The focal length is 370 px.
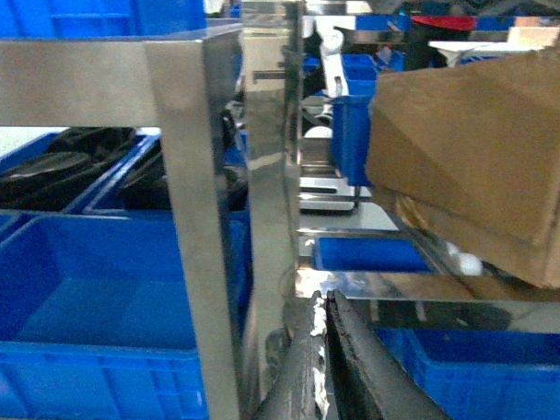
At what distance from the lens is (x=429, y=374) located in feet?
1.86

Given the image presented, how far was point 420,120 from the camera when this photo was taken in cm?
45.3

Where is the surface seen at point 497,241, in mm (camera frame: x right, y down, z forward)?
(212, 31, 353)

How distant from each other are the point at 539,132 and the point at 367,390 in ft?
1.04

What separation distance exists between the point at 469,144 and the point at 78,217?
734 millimetres

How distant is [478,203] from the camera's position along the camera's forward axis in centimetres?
36.6

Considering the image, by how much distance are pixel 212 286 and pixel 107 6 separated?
26.1 cm

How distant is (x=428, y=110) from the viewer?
0.43m

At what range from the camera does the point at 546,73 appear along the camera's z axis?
28.8 cm

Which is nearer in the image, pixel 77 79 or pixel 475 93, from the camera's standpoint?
pixel 77 79

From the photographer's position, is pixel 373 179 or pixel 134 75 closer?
pixel 134 75

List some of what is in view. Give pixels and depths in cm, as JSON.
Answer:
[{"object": "steel post", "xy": [192, 231], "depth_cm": 32.2}, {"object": "box", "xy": [485, 147], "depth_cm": 35.2}]

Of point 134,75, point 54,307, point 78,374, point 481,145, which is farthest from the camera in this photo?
point 54,307

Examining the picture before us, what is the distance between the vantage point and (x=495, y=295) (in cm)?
32.7

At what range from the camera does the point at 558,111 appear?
0.28 m

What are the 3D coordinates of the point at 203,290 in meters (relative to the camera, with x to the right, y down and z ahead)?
(-0.072, 0.076, 0.353)

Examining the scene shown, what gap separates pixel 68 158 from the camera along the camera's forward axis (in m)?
1.05

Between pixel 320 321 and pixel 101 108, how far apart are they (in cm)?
25.7
